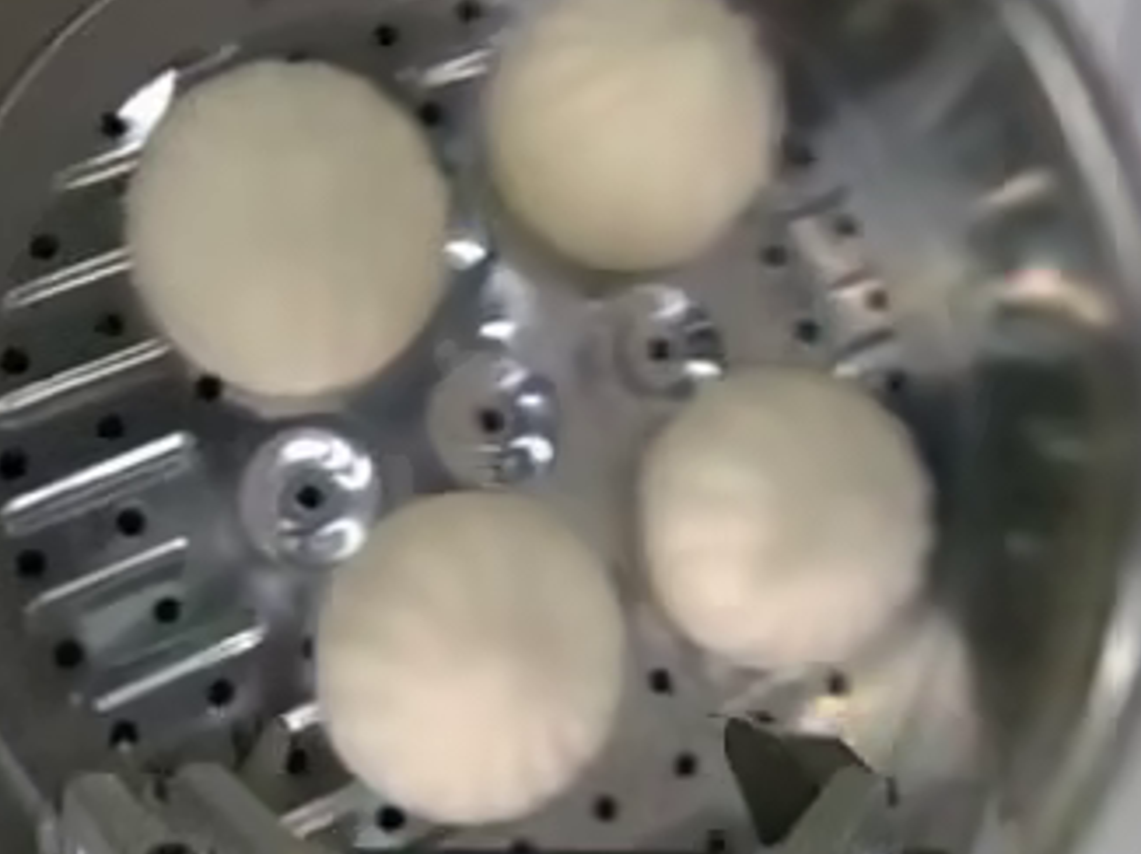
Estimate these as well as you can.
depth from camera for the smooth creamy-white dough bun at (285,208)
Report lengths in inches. 10.1
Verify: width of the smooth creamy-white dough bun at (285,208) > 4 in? no
